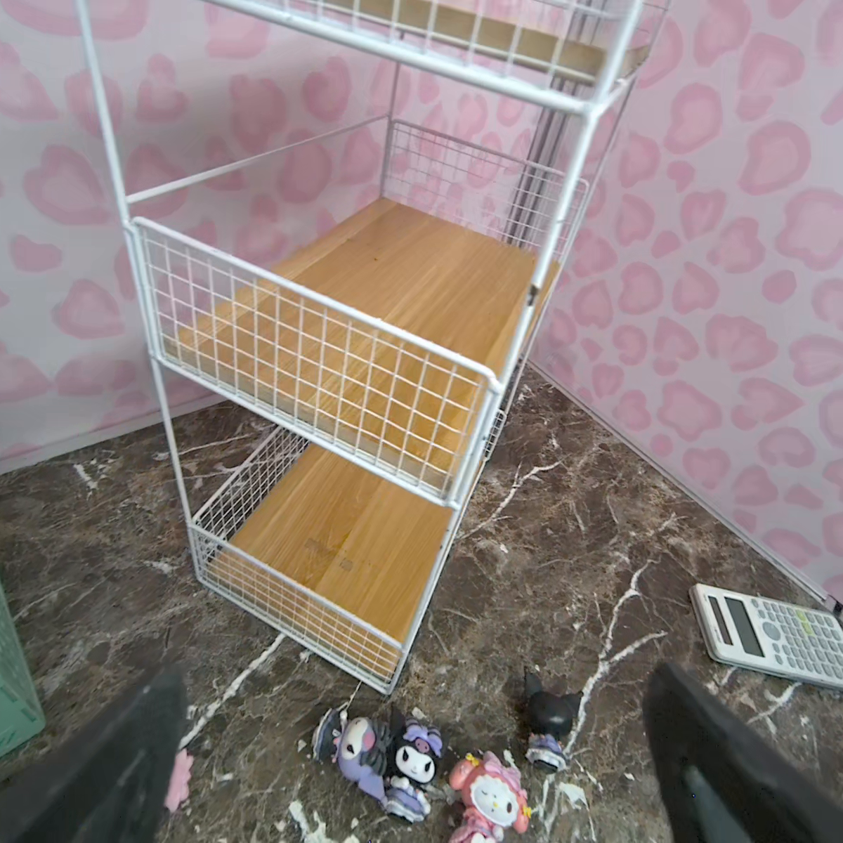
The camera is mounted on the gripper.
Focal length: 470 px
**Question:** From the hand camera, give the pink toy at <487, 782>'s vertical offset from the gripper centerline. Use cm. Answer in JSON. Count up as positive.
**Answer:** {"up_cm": -28.1}

